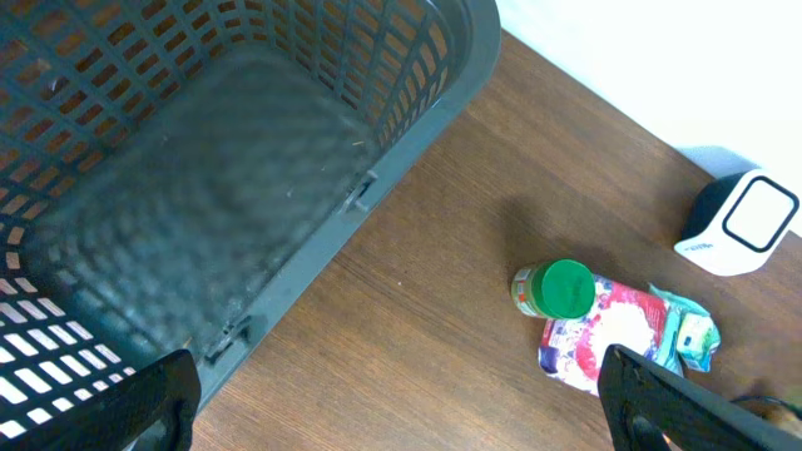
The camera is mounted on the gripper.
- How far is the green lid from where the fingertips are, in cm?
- The green lid lies roughly 39.8cm from the fingertips.
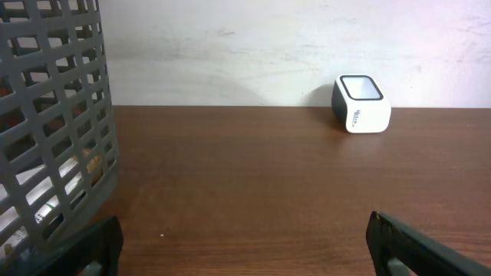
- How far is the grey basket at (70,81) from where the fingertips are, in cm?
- The grey basket lies roughly 23.7cm from the fingertips.
